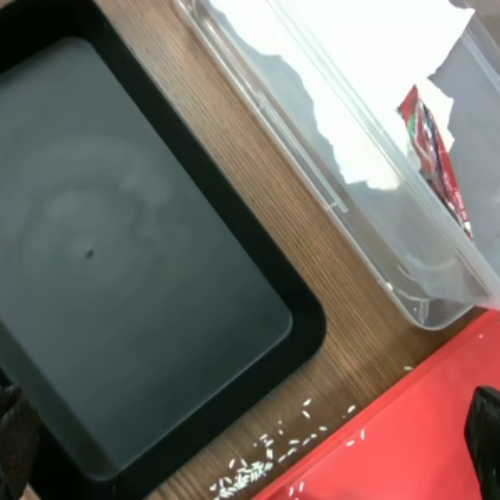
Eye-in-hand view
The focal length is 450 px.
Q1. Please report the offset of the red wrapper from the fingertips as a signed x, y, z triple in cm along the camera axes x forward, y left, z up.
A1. 18.4, -11.0, 9.8

